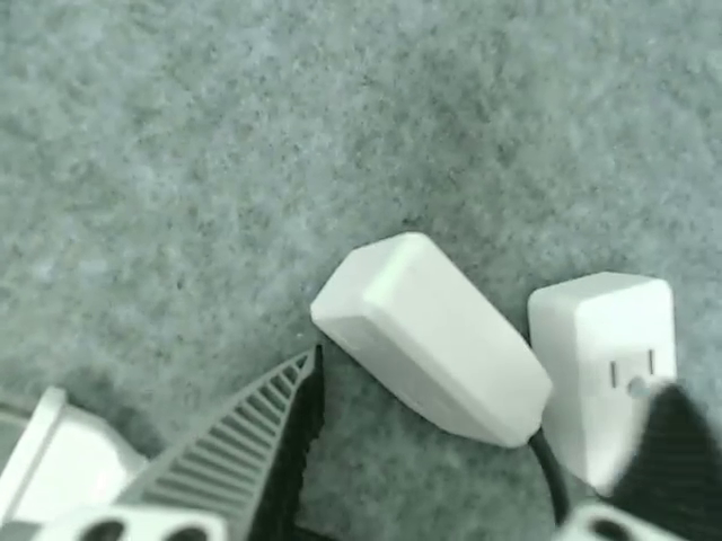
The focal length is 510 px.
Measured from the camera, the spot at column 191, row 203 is 0.12 m away.
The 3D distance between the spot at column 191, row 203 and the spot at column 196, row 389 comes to 0.05 m.
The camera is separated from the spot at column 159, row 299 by 0.13 m.
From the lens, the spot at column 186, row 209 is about 0.12 m away.
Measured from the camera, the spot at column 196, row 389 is 0.13 m away.
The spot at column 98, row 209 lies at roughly 0.12 m from the camera.
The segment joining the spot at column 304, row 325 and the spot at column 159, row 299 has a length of 0.04 m.
